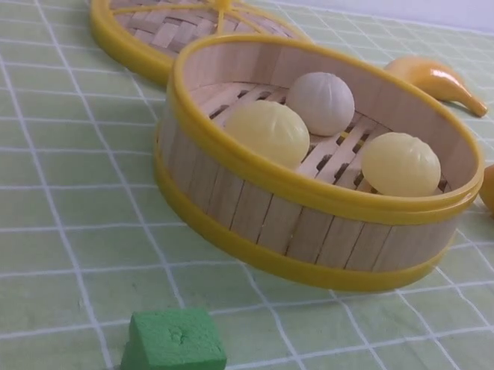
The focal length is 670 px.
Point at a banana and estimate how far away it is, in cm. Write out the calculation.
Position in the image: (426, 73)
Endpoints: (399, 58), (487, 108)
Size in pixels = √((487 − 399)² + (108 − 58)²) = 101 px
Actual size ≈ 10.8 cm
Depth = focal length × actual size ÷ size in pixels = 670 × 10.8 ÷ 101 = 71.6 cm
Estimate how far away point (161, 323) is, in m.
0.291
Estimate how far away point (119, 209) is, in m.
0.398
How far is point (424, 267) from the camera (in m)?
0.428
